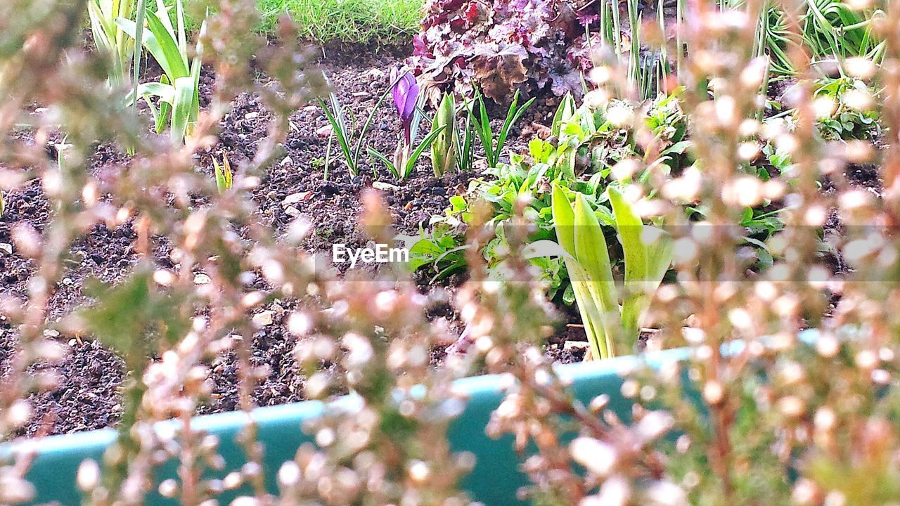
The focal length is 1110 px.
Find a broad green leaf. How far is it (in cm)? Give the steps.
Pixel: (598, 269)
Opposite edges: (579, 194), (614, 354)
Apparent size = sqrt((614 - 579)^2 + (354 - 194)^2) = 164 px
True size ≈ 14.5 cm
Distance from the camera = focal length * true size / apparent size = 1110 * 14.5 / 164 = 98.1 cm
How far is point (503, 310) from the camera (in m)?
0.663
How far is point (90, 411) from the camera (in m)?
0.991
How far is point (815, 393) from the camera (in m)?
0.633
